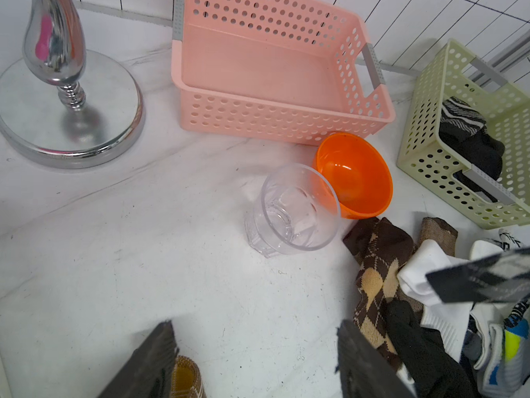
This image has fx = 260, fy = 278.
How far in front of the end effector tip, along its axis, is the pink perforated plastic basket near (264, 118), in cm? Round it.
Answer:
26 cm from the fingertips.
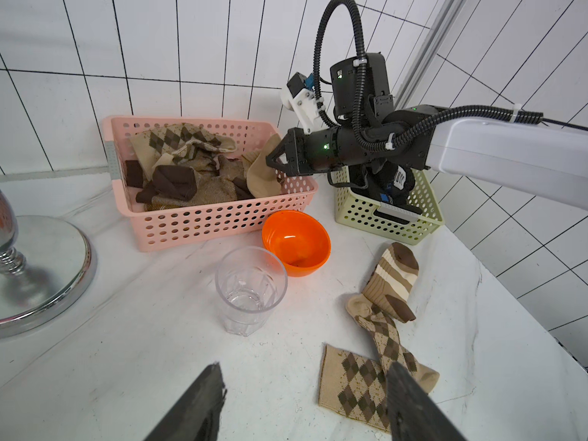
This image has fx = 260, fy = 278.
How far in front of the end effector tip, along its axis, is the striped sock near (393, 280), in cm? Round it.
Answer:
31 cm from the fingertips.
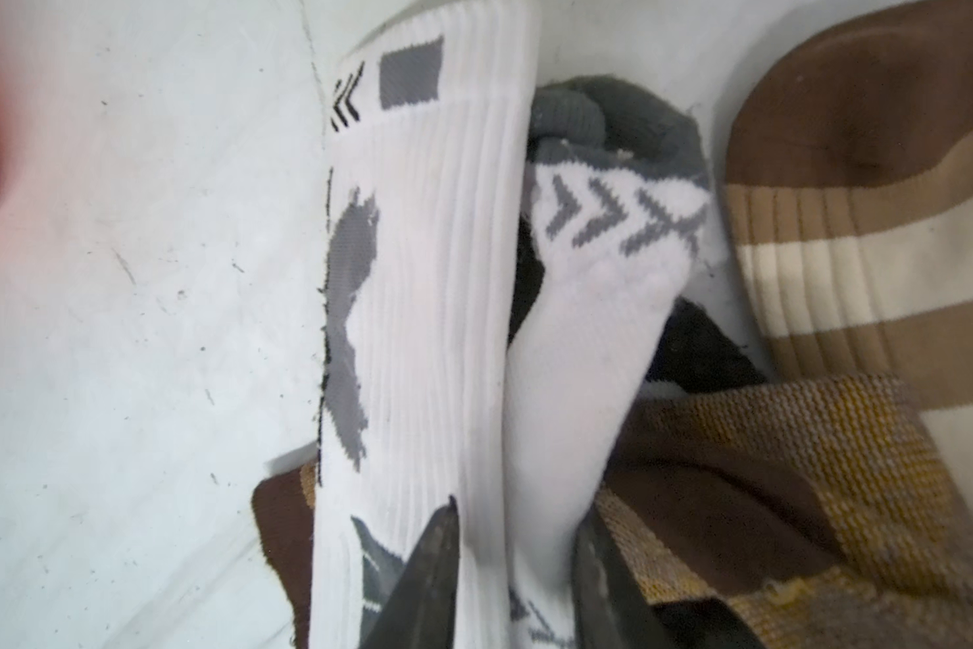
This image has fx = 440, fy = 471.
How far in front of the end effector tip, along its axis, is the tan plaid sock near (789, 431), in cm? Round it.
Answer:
1 cm from the fingertips.
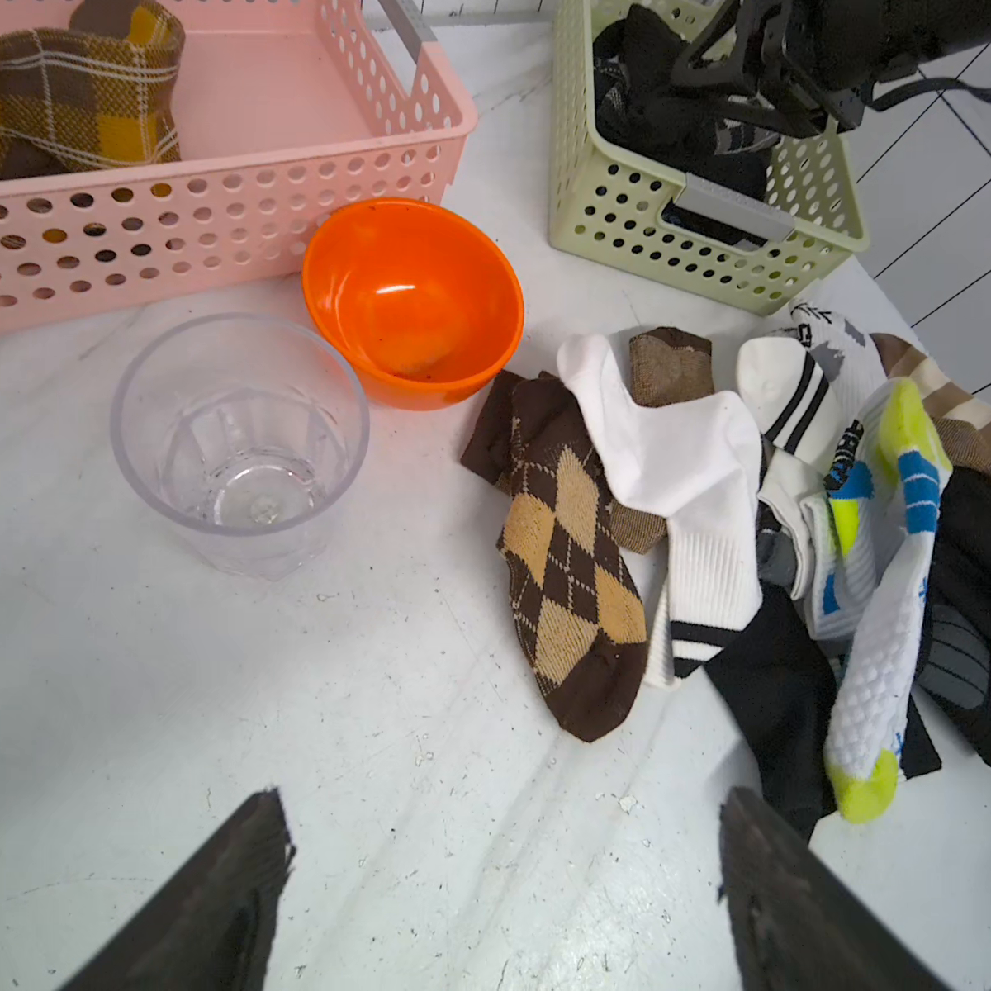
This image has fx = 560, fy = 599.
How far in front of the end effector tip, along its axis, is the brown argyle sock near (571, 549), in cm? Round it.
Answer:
18 cm from the fingertips.
